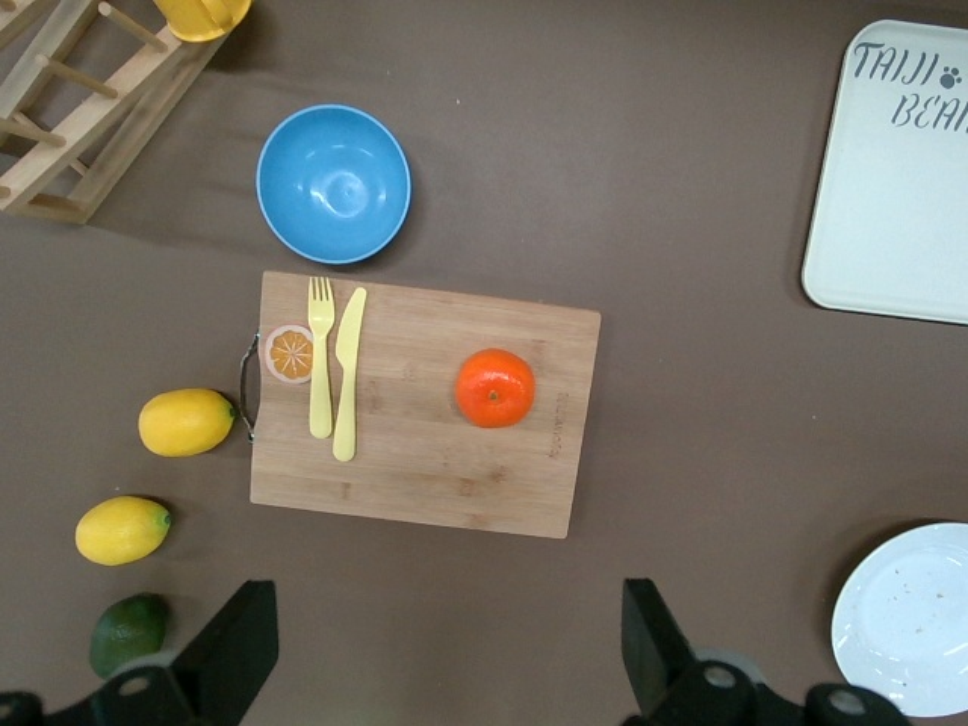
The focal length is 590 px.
Question: In the photo, does the orange near (495,378) appear to the left of the hand? Yes or no?
Answer: No

Question: Check the distance from my fingertips to the wooden cutting board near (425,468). [millimeters] Digits only.
Answer: 437

Question: How far to the side of the end effector does the pale yellow plastic knife lie, in millimeters? Digits only. Use signs: + is right.
Answer: -127

Question: Give me the depth of the orange near (495,378). [millimeters] Digits only.
Answer: 524

Question: Along the approach direction, how far must the gripper still advance to reach the pale yellow plastic knife, in millimeters? Digits only.
Answer: 414

